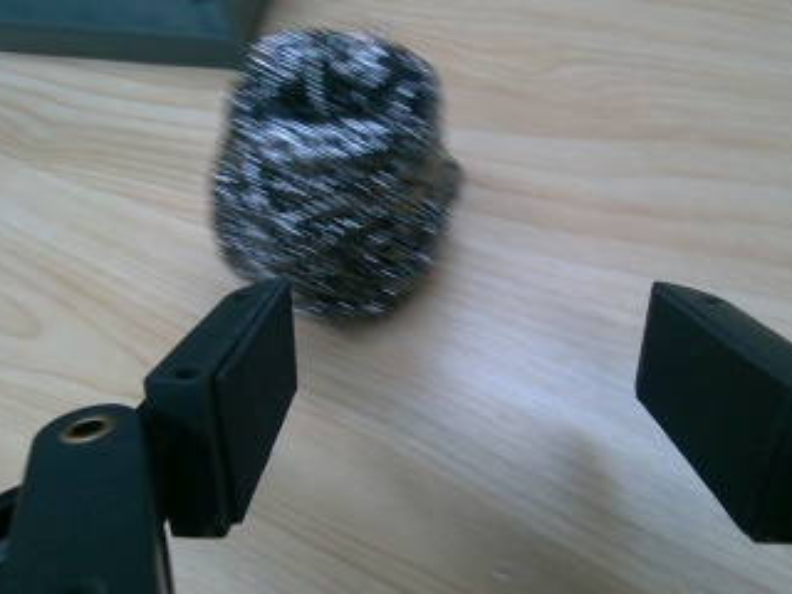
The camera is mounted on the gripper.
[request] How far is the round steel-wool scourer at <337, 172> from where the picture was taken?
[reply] 10.5 centimeters
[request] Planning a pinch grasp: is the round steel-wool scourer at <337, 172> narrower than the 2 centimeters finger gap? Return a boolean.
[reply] false
